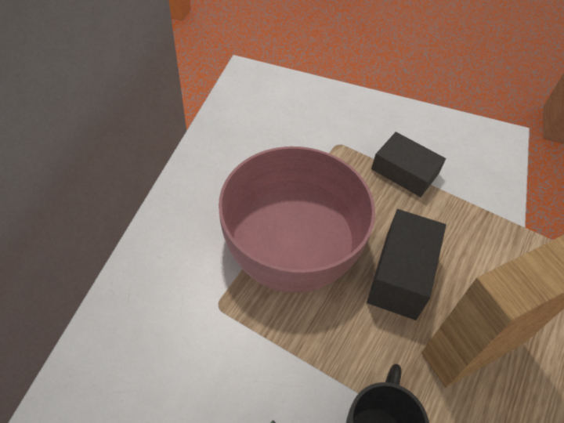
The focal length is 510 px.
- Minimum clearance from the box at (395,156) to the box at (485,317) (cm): 20.1
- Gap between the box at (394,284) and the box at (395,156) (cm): 8.7
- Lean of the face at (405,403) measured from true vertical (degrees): 3
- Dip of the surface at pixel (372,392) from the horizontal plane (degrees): 87
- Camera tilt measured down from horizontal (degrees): 54
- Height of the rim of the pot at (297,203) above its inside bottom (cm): 7.8
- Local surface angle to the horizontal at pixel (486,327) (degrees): 90
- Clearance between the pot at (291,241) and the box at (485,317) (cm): 12.7
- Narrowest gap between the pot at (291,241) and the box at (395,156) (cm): 8.5
